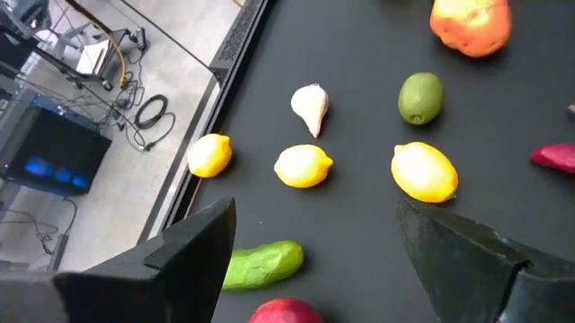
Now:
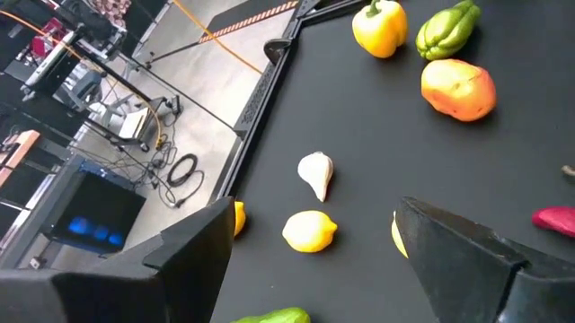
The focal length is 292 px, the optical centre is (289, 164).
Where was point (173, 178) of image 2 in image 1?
[142, 120]
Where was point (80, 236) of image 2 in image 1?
[39, 177]
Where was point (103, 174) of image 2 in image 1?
[61, 112]
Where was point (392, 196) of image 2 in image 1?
[390, 132]
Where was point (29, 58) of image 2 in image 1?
out of view
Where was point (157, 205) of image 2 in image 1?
[125, 147]
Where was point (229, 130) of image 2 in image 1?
[203, 69]
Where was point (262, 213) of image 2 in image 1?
[251, 149]
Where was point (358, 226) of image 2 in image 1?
[353, 162]
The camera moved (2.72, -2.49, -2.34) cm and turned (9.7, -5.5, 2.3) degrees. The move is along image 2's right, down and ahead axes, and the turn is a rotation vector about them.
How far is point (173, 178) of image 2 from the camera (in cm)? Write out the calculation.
Same point in image 1: (142, 120)
Lens distortion: small
Corrected for the turn = (142, 120) rotated by (-9.7, 5.5, -2.3) degrees = (176, 176)
Shift in x = 176 - 173 = 3 px, too small to triangulate
Depth ≈ 231.0 cm
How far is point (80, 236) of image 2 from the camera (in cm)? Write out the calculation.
Same point in image 1: (39, 177)
Lens distortion: small
Corrected for the turn = (39, 177) rotated by (-9.7, 5.5, -2.3) degrees = (81, 234)
Shift in y = 234 - 236 = -2 px, too small to triangulate
Depth ≈ 201.5 cm
